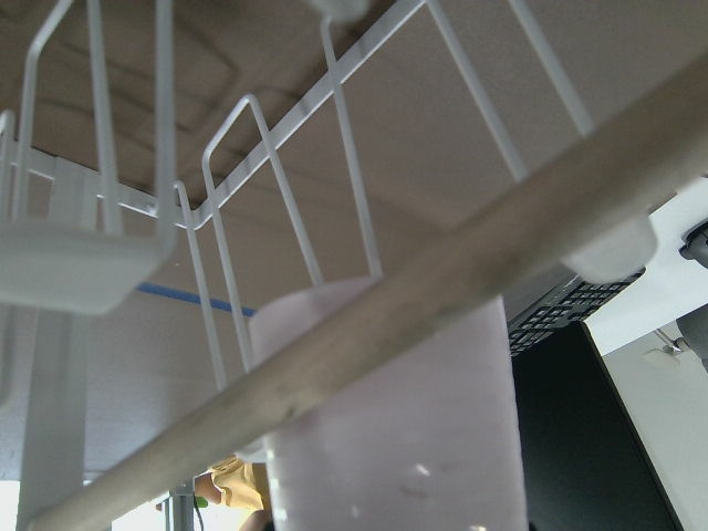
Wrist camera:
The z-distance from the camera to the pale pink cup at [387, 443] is 4.0 inches.
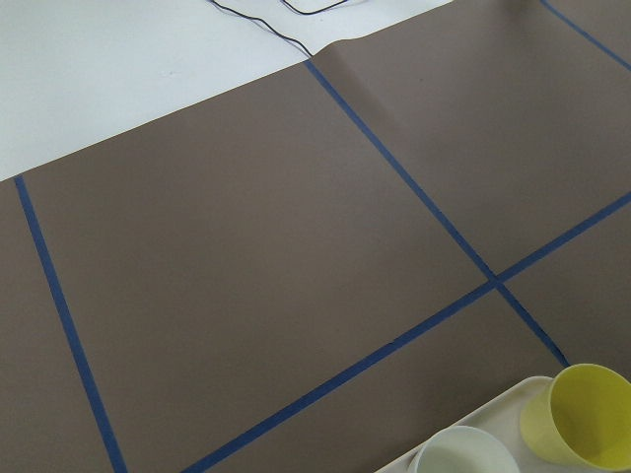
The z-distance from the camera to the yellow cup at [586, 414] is 15.4 inches.
